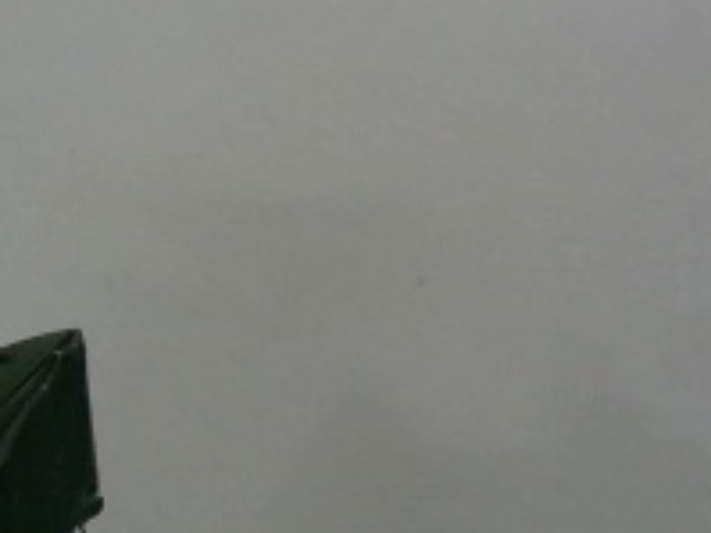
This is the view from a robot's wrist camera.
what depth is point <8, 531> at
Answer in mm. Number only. 71
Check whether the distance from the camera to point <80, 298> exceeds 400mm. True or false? false
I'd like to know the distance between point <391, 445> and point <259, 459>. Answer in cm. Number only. 2.6
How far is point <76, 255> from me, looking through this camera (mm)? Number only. 173
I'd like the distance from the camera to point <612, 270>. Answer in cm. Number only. 17.7
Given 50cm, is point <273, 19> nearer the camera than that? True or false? true
